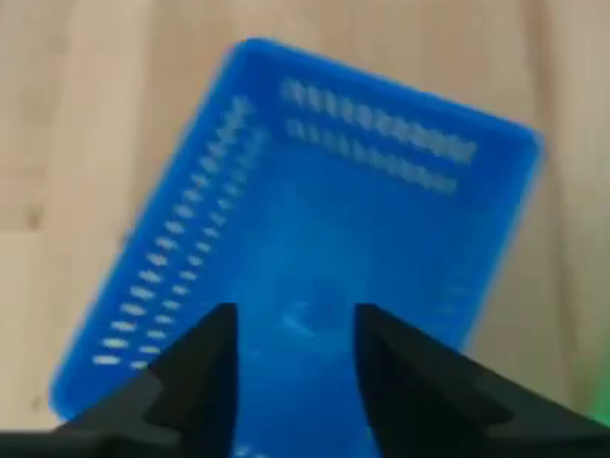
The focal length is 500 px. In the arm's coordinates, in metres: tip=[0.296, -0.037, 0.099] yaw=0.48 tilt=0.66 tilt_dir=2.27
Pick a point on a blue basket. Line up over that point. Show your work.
Blue basket: pixel (334, 202)
Where the gripper would land: (318, 357)
Error right in the image ≈ 0.010 m
Error up in the image ≈ 0.067 m
Image right, in the arm's axes = (cos(yaw), sin(yaw)) = (cos(0.48), sin(0.48)) = (0.887, 0.462)
Image up, in the arm's axes = (-sin(yaw), cos(yaw)) = (-0.462, 0.887)
Move = error right · image right + error up · image up = 0.010 · (0.887, 0.462) + 0.067 · (-0.462, 0.887) = (-0.022, 0.064) m
Target = tip + move = (0.296, -0.037) + (-0.022, 0.064) = (0.274, 0.027) m
Distance to move = √((-0.022)² + 0.064²) = 0.068 m
Lined up before the move (within 0.02 m)? 0.068 ≥ 0.02, so no
